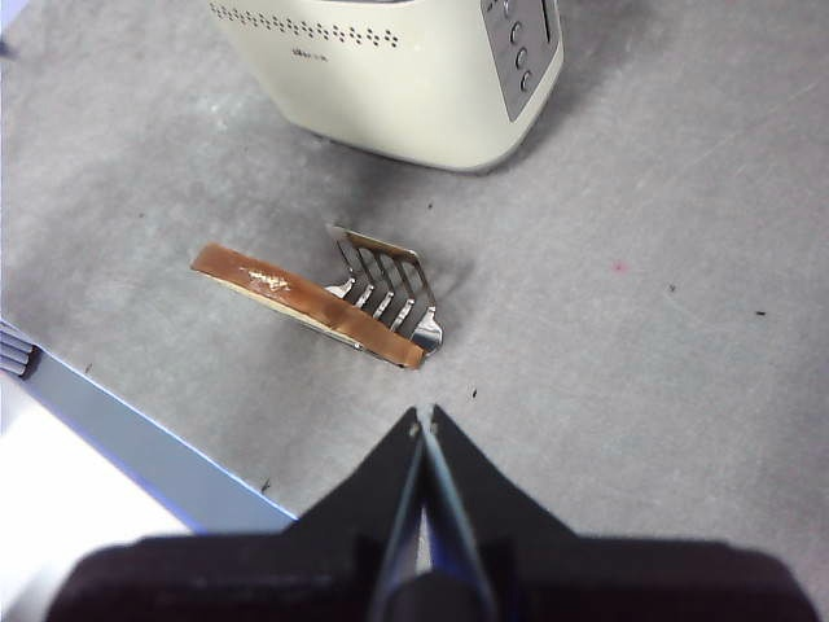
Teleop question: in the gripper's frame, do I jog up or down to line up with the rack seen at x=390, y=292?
down
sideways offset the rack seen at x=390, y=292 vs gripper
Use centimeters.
2.7 cm to the left
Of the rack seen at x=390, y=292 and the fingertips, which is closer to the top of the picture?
the rack seen at x=390, y=292
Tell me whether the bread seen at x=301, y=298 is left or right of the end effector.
left
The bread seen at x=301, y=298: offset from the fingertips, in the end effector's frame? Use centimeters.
6.5 cm to the left, 3.3 cm down and 18.1 cm forward
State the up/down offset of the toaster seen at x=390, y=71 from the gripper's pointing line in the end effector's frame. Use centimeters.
7.8 cm up
